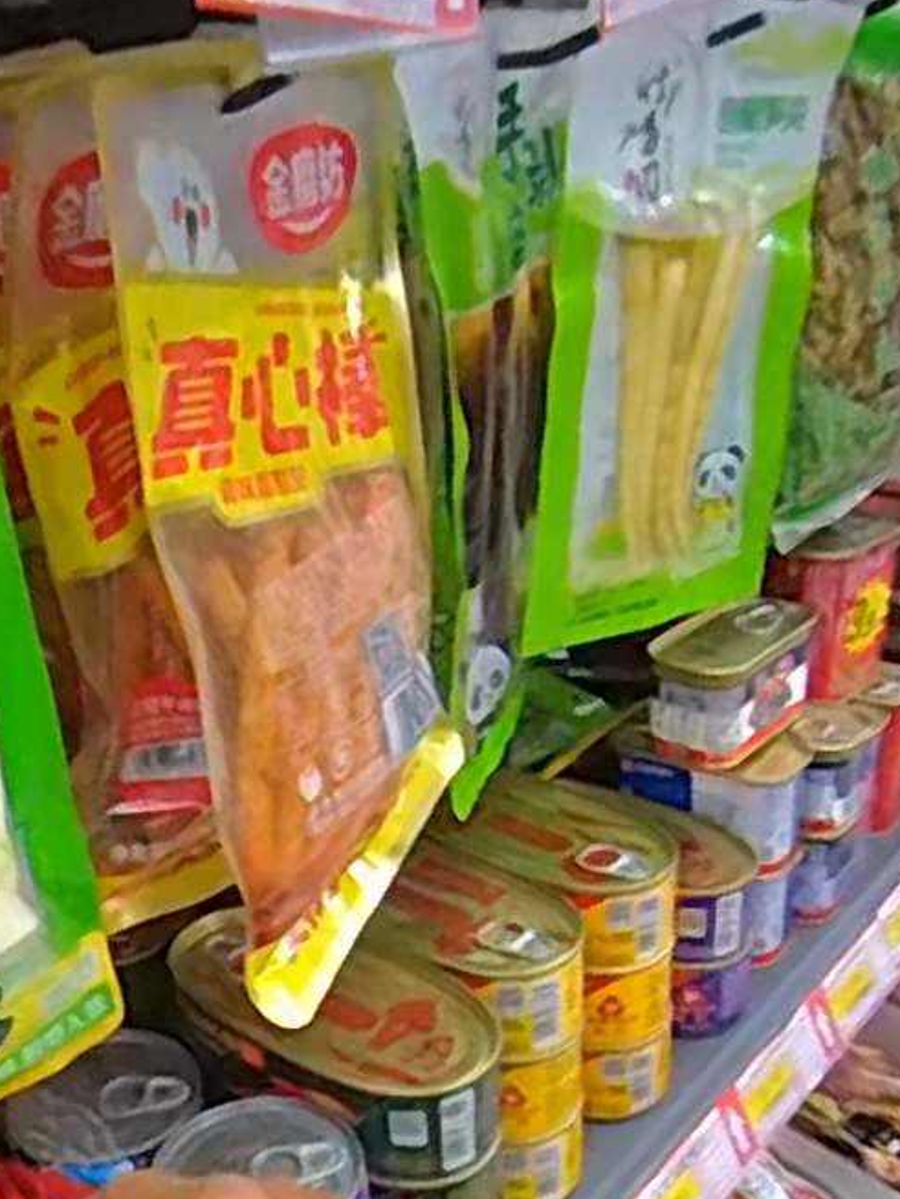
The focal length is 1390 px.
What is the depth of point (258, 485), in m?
0.41
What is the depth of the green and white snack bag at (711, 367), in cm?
60.0
